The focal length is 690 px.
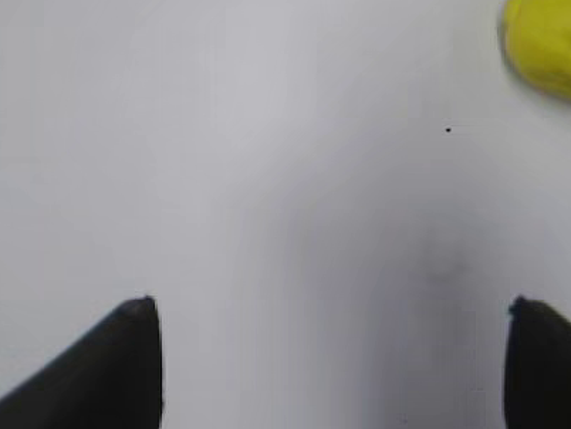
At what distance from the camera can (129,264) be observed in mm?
359

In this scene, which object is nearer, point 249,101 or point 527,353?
point 527,353

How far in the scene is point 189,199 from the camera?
36.1cm

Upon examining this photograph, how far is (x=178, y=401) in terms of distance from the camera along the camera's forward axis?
358 mm

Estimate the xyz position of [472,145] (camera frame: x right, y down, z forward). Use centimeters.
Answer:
(9.5, -3.5, 35.1)

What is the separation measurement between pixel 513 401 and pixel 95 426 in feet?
0.214

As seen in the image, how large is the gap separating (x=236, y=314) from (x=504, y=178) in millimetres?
153

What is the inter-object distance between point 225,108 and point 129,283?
10.1 centimetres

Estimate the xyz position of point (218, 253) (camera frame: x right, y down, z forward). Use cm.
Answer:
(-3.4, 2.0, 36.0)

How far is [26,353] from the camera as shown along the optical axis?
1.187 ft

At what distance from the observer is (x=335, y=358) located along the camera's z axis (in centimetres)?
35.7

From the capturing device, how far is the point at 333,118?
35.5cm

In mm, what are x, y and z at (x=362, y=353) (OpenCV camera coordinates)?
(39, 70, 356)

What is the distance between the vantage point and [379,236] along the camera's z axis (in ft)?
1.165

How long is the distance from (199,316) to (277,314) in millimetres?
40

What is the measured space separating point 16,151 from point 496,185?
0.810 ft

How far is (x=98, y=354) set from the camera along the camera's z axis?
10.0 cm

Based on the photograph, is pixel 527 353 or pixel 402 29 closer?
pixel 527 353

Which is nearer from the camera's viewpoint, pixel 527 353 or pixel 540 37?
pixel 527 353

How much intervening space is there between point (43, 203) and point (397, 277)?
184 mm

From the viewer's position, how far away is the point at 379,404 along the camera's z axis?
35.3 cm
